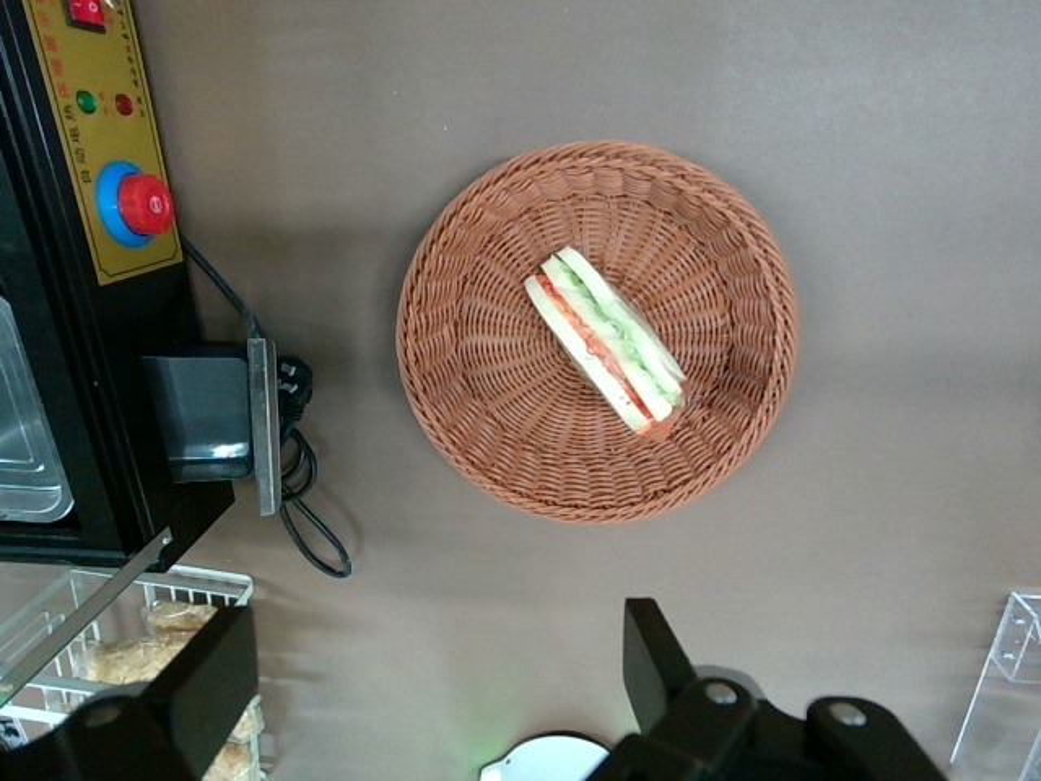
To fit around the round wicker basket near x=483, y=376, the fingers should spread 0.288 metres.
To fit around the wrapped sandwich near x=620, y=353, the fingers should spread 0.051 metres.
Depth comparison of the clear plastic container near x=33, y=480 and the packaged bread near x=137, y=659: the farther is the packaged bread.
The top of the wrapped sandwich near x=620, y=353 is 0.131 metres above the work surface.
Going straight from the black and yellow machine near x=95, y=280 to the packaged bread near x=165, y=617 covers 0.370 metres.
